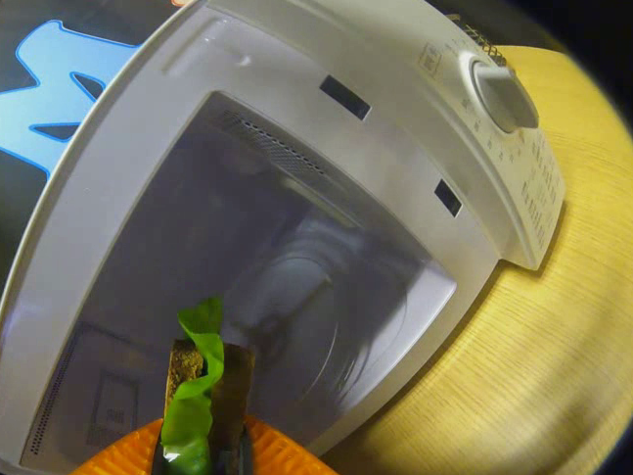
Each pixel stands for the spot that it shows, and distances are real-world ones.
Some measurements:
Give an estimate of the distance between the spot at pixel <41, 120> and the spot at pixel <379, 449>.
roughly 64.8 centimetres
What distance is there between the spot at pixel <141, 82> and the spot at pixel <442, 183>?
roughly 14.6 centimetres
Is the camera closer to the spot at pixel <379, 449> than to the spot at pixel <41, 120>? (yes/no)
yes
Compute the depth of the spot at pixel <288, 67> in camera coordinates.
roughly 11.1 centimetres
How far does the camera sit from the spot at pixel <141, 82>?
roughly 8.5 centimetres
